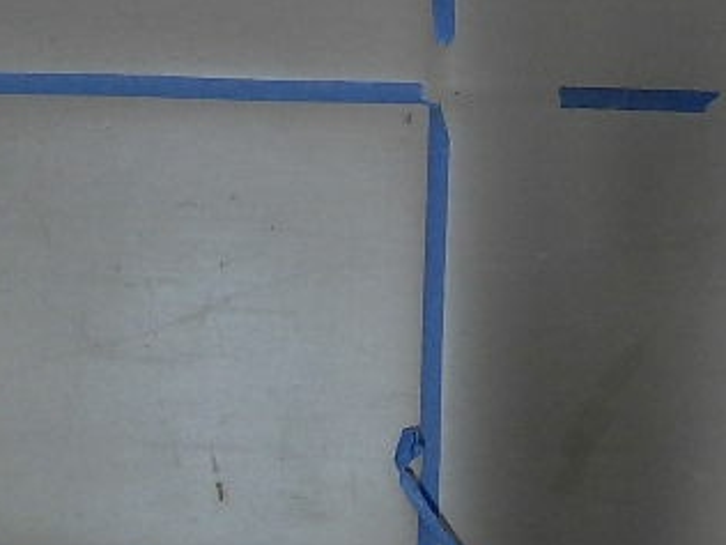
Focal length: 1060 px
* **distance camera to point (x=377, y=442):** 520 millimetres
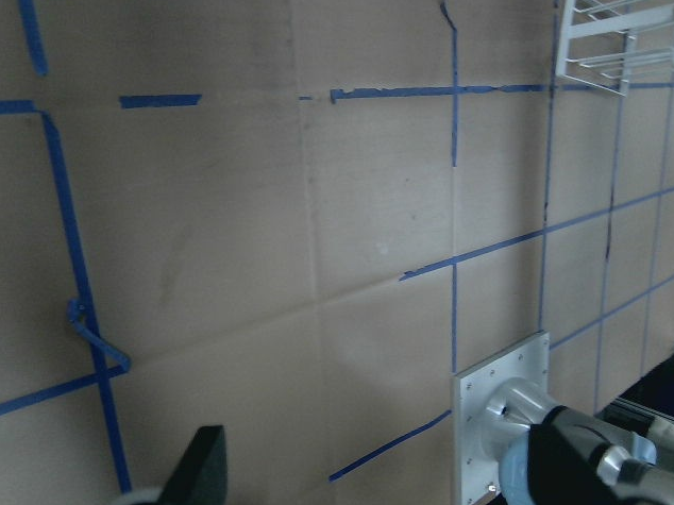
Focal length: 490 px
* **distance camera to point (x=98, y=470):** 435 millimetres
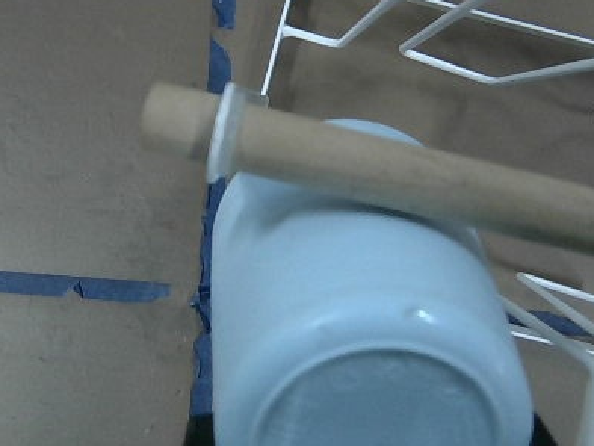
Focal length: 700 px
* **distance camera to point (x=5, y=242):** 315 millimetres
